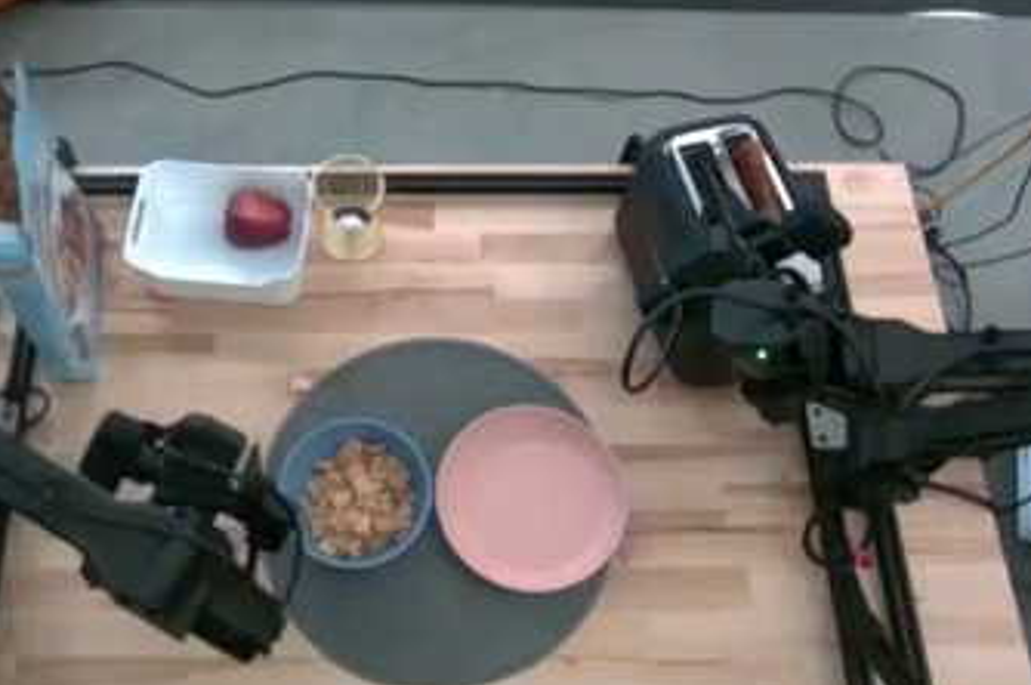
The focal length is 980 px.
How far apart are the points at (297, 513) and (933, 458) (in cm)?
57.0
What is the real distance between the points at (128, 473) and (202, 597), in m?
0.154
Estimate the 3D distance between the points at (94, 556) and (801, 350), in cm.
53.6
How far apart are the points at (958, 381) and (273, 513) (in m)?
0.547
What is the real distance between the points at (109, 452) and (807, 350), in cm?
56.5
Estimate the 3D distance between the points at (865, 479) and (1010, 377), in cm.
21.0
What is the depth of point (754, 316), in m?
0.742
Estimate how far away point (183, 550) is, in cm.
67.4
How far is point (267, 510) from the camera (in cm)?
82.0
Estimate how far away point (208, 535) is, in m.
0.699
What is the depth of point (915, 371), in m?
0.755
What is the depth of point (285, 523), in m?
0.821
